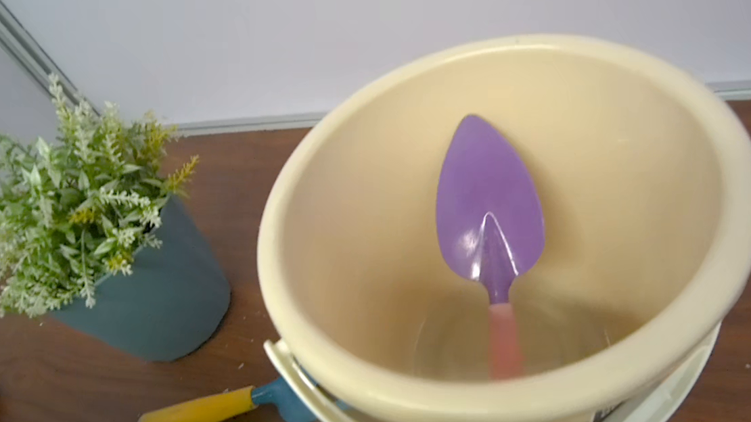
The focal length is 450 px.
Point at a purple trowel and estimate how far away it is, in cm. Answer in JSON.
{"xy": [489, 206], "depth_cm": 29.0}
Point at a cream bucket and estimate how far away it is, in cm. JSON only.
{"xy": [504, 406], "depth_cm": 15.2}
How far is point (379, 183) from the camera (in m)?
0.298
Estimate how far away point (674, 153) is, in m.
0.210
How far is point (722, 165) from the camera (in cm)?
17.8
